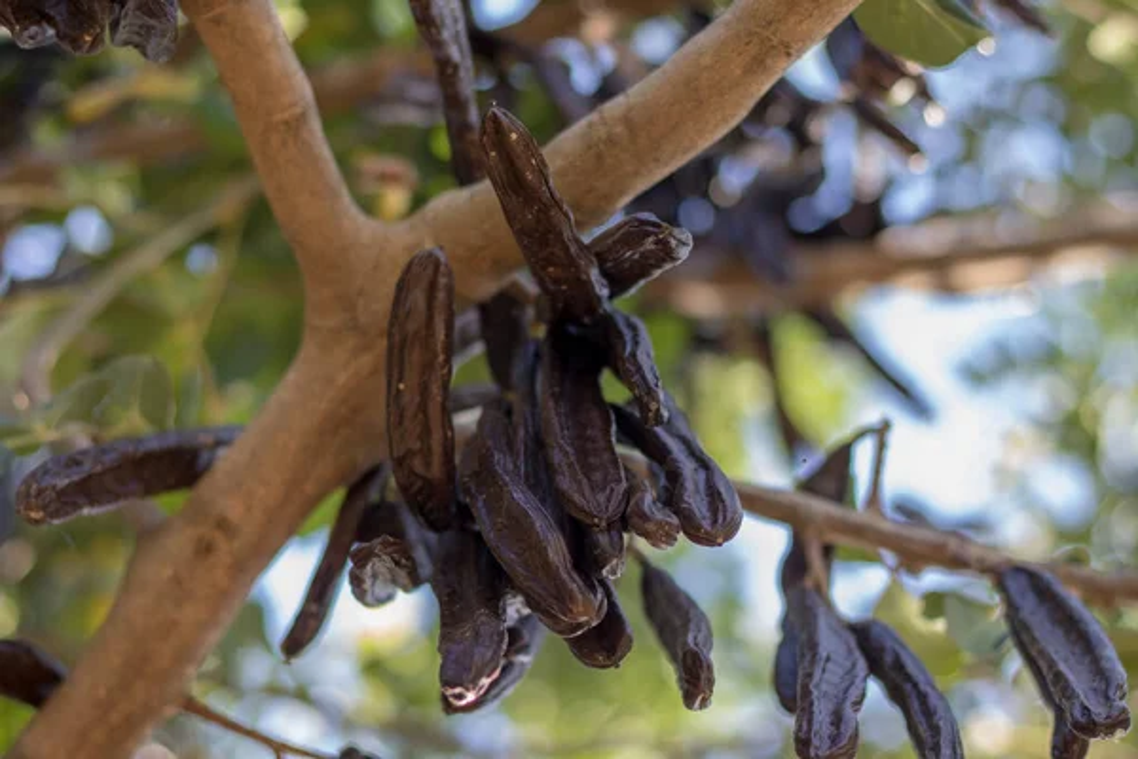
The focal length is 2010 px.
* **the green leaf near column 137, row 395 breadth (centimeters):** 3.8
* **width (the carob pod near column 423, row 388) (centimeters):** 2.4
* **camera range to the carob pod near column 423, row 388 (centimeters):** 80.0
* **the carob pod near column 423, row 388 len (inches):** 4.3
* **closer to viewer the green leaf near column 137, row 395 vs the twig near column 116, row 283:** green leaf
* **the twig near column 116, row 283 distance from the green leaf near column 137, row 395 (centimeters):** 25.2
